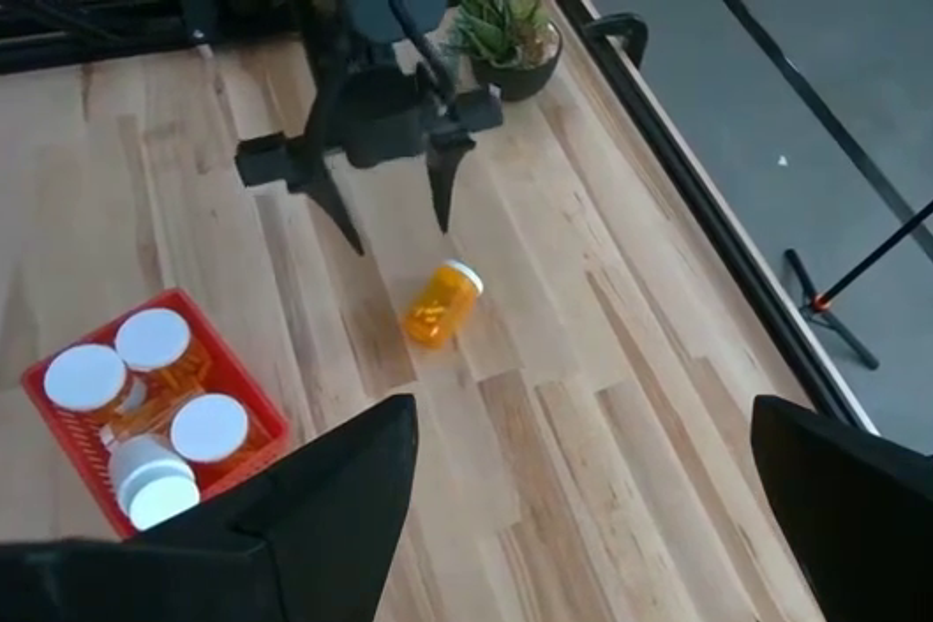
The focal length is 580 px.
The unlabeled orange pill bottle near 441,307, when compared with the basket near 230,379 in the photo, sits on the right.
Horizontal side of the fingertips where the white cap near 150,342 appears: left
